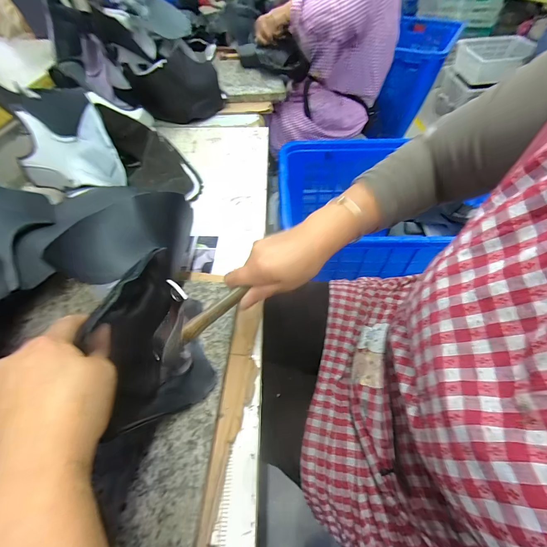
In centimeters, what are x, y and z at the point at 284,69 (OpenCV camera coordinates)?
(4.0, -72.0, 95.7)

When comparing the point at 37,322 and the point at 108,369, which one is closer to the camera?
the point at 108,369

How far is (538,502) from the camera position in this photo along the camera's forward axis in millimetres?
127

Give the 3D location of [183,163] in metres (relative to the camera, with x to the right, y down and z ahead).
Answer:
(-0.211, -0.258, 0.635)

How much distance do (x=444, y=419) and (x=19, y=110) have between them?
0.742m

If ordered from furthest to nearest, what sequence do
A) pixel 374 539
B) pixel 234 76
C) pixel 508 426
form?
pixel 234 76, pixel 374 539, pixel 508 426

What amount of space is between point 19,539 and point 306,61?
4.368 feet

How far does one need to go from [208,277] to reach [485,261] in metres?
0.351

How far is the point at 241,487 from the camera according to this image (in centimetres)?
27.5

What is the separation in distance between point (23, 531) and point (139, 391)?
0.521 ft

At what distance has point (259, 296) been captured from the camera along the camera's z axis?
1.028ft

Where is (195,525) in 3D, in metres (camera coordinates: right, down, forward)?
(-0.069, 0.222, 0.240)

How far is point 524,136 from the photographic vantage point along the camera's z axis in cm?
26.0

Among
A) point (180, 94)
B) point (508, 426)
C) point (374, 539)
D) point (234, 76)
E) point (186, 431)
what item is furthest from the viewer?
point (234, 76)

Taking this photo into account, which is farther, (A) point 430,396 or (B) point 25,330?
(B) point 25,330

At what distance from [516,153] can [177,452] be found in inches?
17.78

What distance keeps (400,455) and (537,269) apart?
0.231 meters

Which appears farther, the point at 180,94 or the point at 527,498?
the point at 180,94

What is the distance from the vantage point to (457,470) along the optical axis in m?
0.169

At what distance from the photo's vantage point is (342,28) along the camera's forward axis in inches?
30.42

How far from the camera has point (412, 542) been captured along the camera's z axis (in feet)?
0.979

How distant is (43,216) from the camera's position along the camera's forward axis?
38.6 centimetres

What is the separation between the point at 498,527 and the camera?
146 mm
